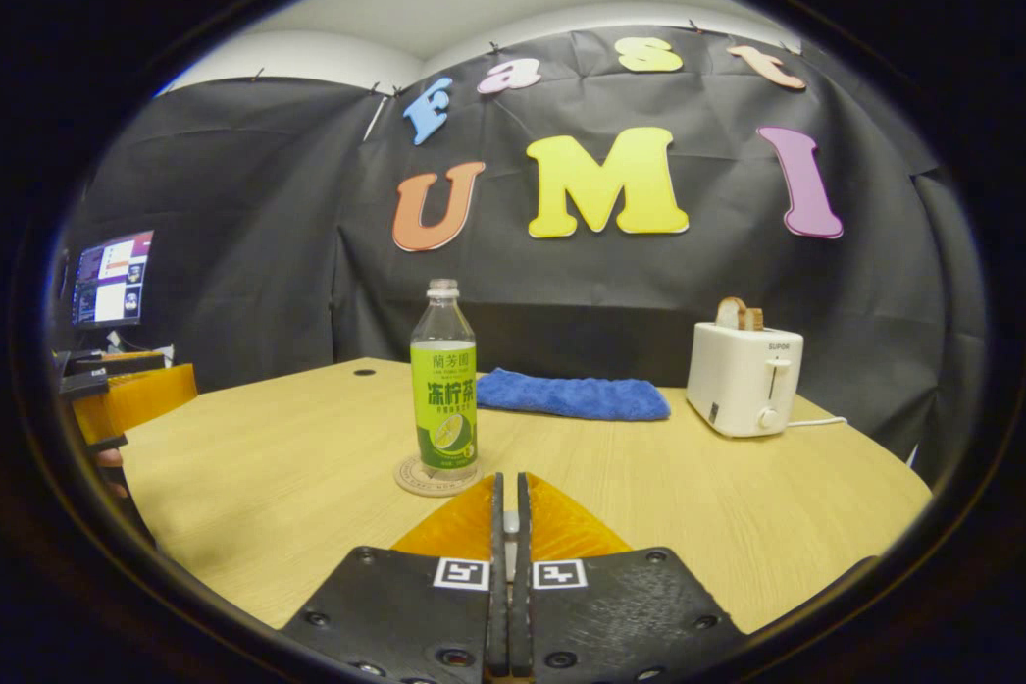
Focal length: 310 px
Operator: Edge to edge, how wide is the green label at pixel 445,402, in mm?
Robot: Somewhere near 52 millimetres.
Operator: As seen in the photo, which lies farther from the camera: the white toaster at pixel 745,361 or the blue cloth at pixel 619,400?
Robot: The blue cloth is the more distant one.
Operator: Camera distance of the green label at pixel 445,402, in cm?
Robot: About 24.5 centimetres.
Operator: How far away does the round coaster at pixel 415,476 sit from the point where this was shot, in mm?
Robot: It's about 261 millimetres away.
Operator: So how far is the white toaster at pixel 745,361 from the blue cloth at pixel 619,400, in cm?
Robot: roughly 22.1 centimetres
